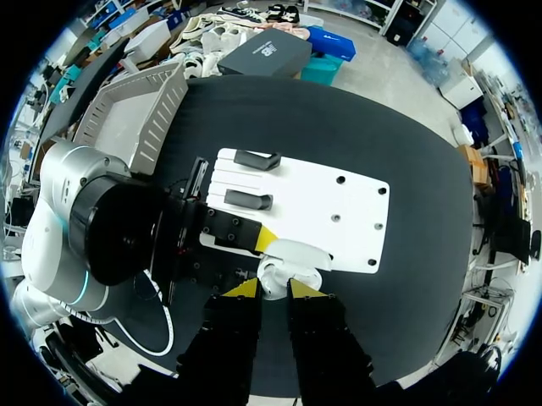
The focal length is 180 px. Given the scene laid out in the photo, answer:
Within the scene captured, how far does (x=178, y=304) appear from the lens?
0.262 meters

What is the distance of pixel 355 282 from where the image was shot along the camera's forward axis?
0.264 metres

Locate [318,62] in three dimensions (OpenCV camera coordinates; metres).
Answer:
(0.272, -0.931, 0.788)

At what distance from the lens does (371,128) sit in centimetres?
28.3

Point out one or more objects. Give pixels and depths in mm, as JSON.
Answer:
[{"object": "case", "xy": [292, 265], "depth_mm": 124}]

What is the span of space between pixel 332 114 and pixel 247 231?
0.281 metres

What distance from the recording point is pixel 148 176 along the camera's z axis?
0.913ft

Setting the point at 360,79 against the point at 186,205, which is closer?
the point at 186,205

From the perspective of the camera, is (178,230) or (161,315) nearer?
(178,230)

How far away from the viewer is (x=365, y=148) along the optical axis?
0.280 m

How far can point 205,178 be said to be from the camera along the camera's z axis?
277mm

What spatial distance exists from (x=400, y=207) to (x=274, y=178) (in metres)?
0.236

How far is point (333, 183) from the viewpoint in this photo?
0.876 feet

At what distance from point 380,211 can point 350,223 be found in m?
0.063

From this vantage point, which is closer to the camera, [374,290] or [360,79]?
[374,290]

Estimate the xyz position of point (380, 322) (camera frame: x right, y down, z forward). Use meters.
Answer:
(0.209, 0.219, 0.258)

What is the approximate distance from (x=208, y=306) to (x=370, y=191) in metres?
0.282

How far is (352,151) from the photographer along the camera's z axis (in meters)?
0.279
